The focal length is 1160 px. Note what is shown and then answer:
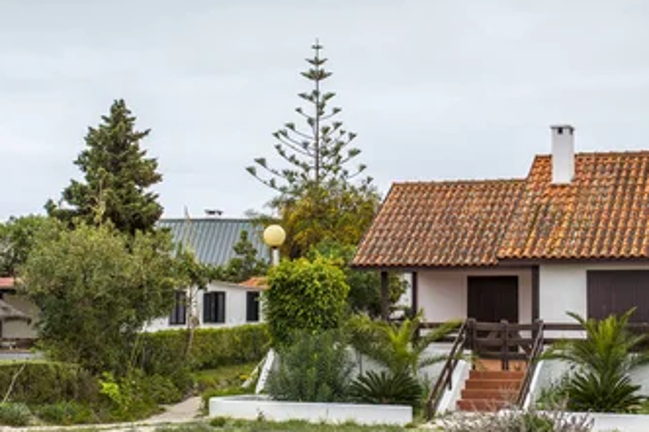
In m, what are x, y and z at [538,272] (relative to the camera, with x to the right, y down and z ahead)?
(5.01, 1.33, 26.89)

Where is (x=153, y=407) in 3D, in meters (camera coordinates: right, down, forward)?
(-3.94, 4.43, 27.16)

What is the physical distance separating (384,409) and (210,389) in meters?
8.79

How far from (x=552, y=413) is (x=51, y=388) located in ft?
40.9

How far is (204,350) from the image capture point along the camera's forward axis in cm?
3513

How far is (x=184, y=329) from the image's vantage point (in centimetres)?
3417

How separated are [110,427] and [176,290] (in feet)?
25.1

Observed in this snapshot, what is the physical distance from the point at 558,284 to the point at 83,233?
441 inches

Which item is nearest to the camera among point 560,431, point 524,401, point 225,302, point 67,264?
point 560,431

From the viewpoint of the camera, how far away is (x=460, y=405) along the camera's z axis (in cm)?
2351

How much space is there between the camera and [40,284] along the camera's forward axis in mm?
27107

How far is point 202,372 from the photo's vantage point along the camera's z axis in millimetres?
34910

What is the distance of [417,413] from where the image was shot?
2303cm

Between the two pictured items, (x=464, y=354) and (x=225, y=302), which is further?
(x=225, y=302)

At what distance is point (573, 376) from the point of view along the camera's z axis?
23351 mm

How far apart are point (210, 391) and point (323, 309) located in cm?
541

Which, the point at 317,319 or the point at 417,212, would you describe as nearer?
the point at 317,319

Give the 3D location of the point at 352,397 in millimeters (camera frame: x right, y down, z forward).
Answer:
(574, 3668, 23409)

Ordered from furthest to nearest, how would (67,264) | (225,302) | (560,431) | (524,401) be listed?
(225,302) > (67,264) > (524,401) > (560,431)

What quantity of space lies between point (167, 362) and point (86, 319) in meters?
3.15

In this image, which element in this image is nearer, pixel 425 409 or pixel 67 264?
pixel 425 409

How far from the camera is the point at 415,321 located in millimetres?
25113

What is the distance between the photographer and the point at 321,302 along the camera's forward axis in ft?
81.4
